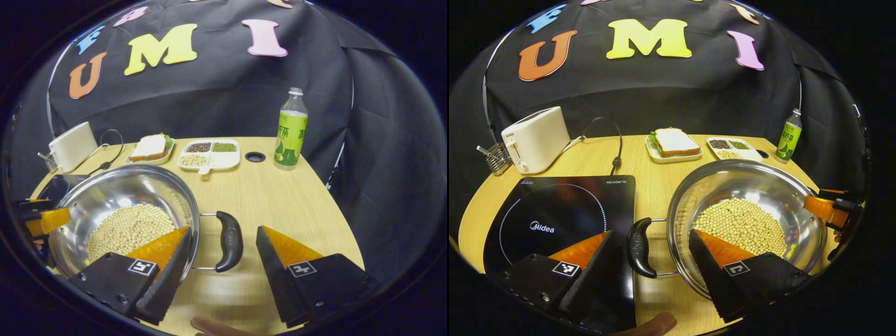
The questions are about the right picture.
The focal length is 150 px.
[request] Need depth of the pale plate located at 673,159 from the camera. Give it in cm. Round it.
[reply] Roughly 35 centimeters.
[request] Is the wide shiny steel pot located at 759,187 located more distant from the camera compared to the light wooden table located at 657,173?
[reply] no
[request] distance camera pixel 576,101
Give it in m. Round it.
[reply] Maybe 0.44 meters.
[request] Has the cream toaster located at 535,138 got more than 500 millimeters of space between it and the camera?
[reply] no
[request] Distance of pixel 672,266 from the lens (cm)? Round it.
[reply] Around 15 centimeters.
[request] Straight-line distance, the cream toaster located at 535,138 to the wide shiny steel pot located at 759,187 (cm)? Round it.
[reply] Approximately 50 centimeters.
